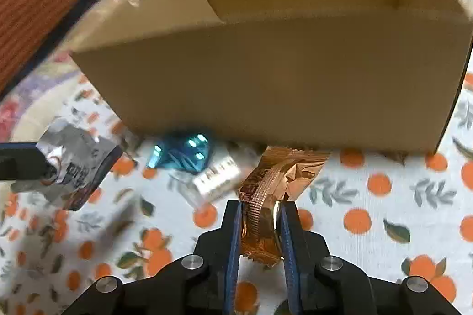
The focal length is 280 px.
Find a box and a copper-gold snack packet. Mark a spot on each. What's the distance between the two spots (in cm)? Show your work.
Box: pixel (280, 90), depth ≈ 18.4 cm
Copper-gold snack packet: pixel (271, 195), depth ≈ 12.1 cm
Difference across the image ≈ 5.7 cm
Depth difference = 18.4 − 12.1 = 6.3 cm
Straight-line distance = √(difference across the image² + depth difference²) = √(5.7² + 6.3²) = 8.5 cm
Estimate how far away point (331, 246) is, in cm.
17.8
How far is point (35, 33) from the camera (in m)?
0.57
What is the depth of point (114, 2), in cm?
62.8
